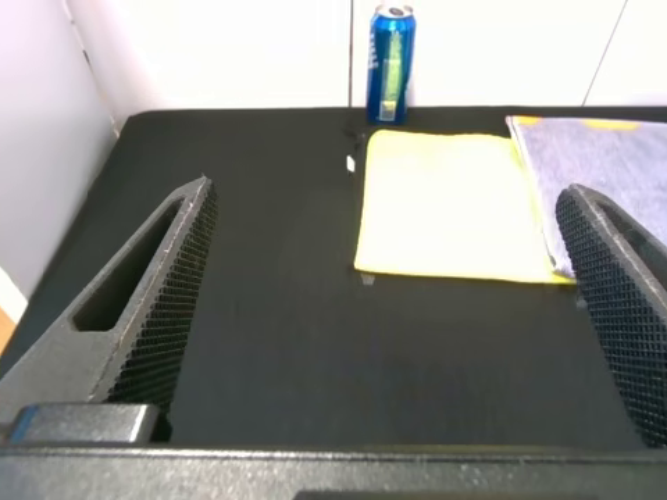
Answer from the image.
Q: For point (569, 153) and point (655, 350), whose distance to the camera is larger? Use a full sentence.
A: From the camera's viewpoint, the farther of point (569, 153) and point (655, 350) is point (569, 153).
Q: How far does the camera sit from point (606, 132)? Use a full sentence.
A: Point (606, 132) has a depth from the camera of 694 millimetres.
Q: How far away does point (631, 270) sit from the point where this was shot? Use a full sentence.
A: Point (631, 270) lies at roughly 92 millimetres from the camera.
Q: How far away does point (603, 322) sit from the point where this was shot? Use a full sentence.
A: From where the picture was taken, point (603, 322) is about 101 millimetres away.
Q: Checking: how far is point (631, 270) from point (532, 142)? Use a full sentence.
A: The distance separating point (631, 270) and point (532, 142) is roughly 657 millimetres.
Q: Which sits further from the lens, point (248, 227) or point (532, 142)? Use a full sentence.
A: Out of point (532, 142) and point (248, 227), the one further from the camera is point (532, 142).
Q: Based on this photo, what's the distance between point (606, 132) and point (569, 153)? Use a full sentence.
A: Taking depth into account, point (606, 132) and point (569, 153) are 97 millimetres apart.
